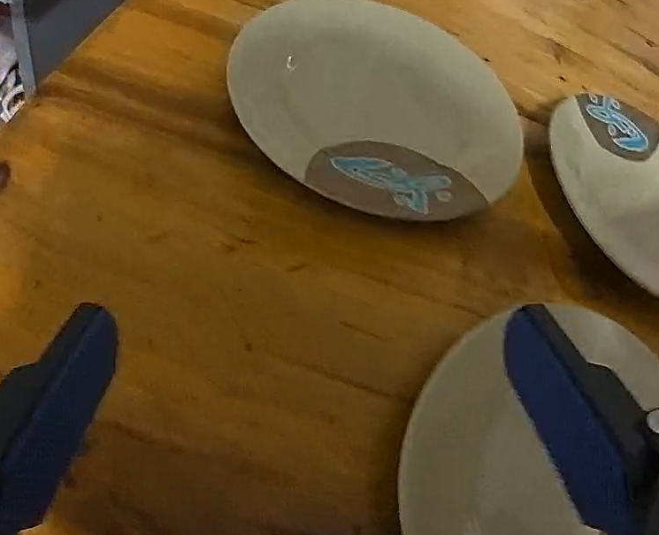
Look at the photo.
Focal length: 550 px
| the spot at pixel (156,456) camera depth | 16.6 cm. |
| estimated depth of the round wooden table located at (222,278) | 20.3 cm. |
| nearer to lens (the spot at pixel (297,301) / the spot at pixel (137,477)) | The spot at pixel (137,477). |
